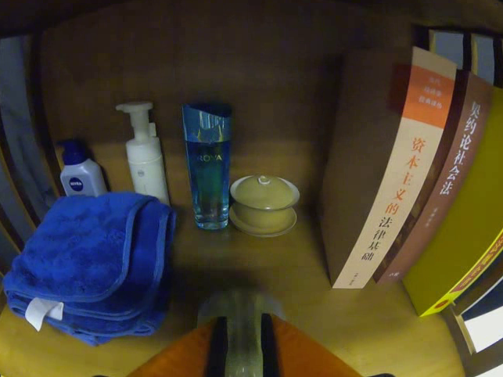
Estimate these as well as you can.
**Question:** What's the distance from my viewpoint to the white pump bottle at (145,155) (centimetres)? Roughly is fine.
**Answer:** Around 28 centimetres.

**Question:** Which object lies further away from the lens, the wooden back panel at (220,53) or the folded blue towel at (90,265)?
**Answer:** The wooden back panel is the more distant one.

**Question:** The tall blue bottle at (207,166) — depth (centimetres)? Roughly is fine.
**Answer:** Around 27 centimetres.

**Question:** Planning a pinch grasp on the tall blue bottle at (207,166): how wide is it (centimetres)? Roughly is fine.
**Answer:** roughly 5 centimetres

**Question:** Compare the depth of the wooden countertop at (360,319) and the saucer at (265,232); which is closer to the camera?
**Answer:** It's the wooden countertop.

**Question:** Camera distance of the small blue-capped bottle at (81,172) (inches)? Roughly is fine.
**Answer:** 11 inches.

